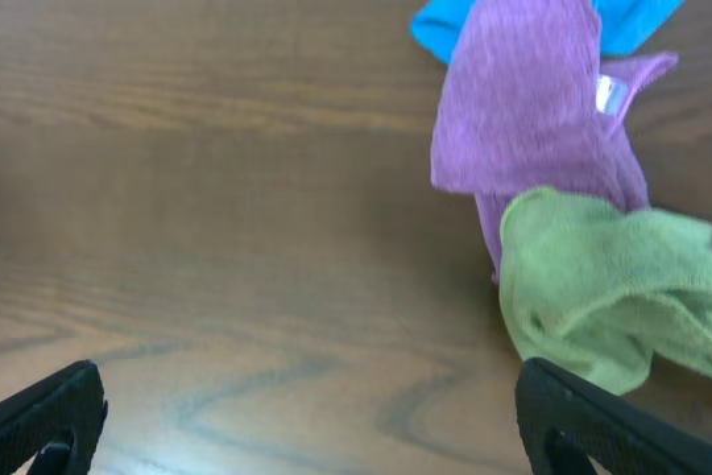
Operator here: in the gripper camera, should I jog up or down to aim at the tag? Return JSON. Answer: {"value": "up"}
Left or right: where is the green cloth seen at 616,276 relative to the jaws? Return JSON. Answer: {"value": "right"}
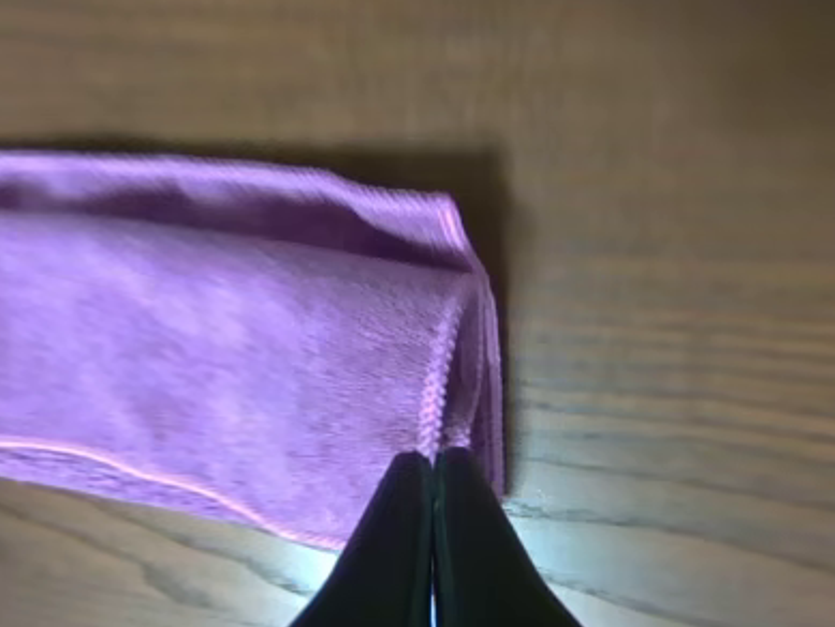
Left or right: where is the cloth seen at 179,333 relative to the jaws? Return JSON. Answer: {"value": "left"}
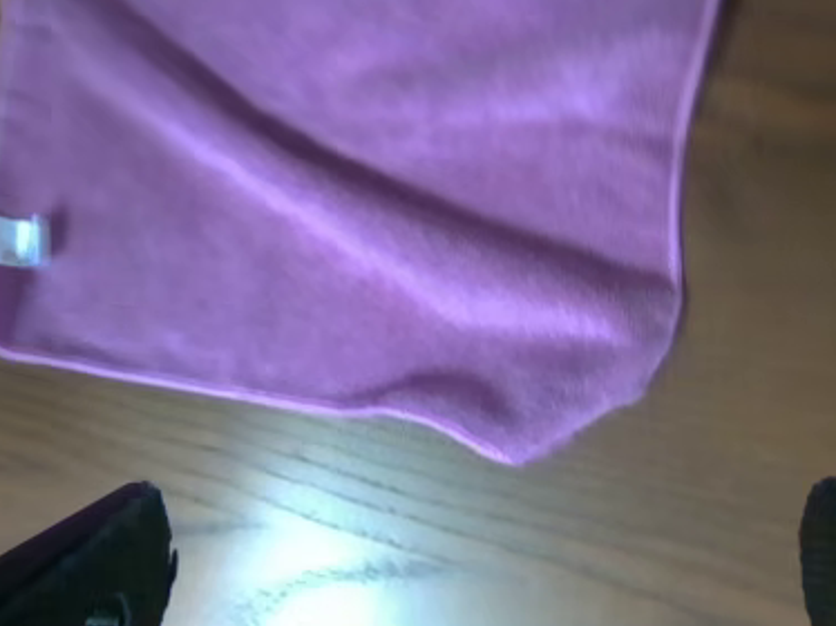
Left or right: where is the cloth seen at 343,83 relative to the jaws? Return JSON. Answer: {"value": "left"}
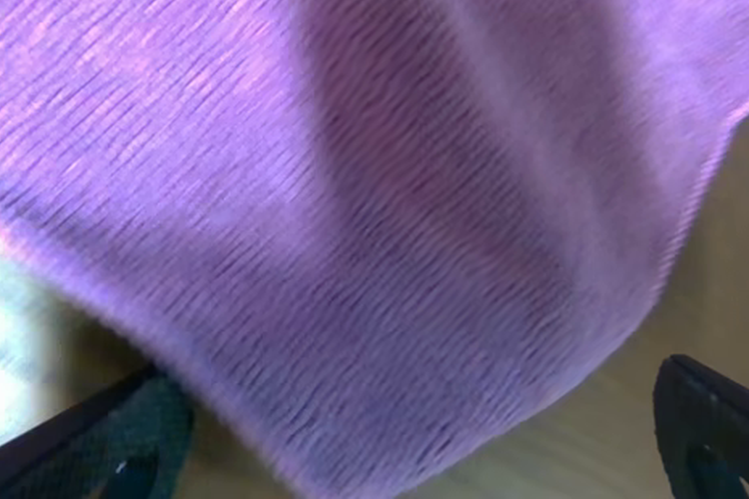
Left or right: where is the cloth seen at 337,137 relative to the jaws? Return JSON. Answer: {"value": "left"}
